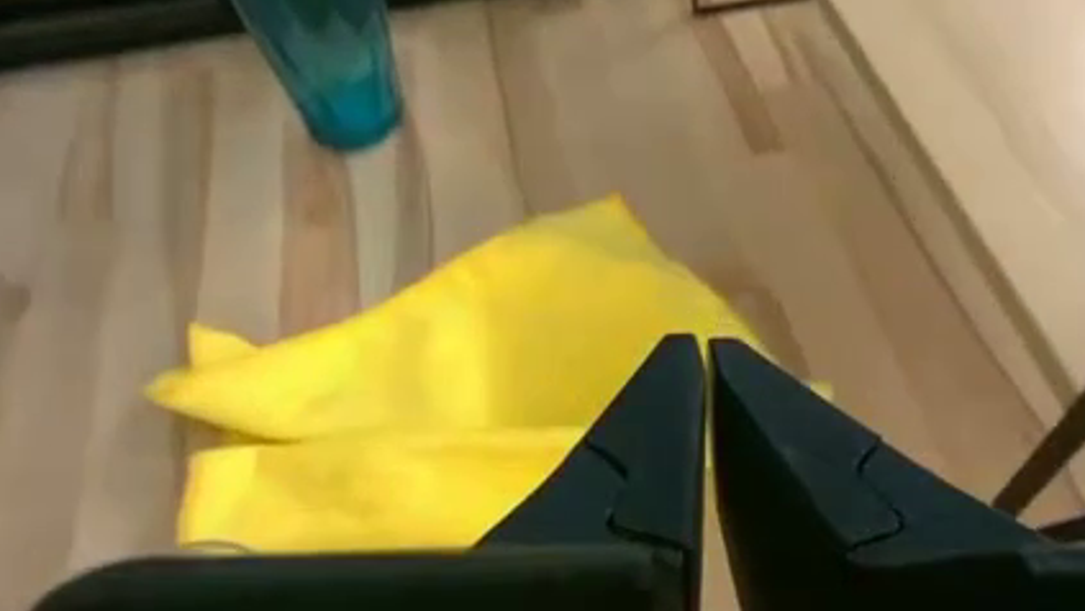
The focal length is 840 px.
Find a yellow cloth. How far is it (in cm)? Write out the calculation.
Location: (403, 414)
Edge pixels: (189, 480), (729, 311)
Size in the image = √((729 − 189)² + (480 − 311)²) = 566 px
Actual size ≈ 26.3 cm
Distance = focal length × actual size ÷ size in the image = 840 × 26.3 ÷ 566 = 39.0 cm
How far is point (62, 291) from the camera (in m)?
0.456
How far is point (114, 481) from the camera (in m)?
0.390
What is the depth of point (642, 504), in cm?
6.4
